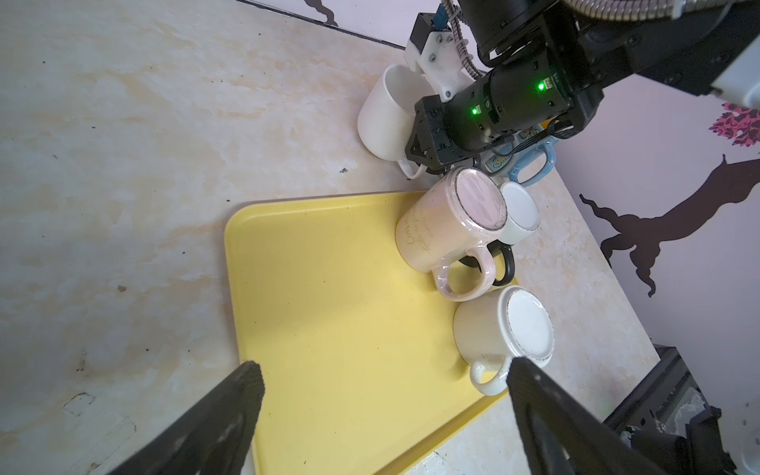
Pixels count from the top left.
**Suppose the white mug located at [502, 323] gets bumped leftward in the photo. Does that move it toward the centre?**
yes

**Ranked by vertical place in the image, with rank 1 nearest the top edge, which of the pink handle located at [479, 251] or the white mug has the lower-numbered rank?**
the pink handle

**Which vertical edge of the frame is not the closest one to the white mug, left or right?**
left

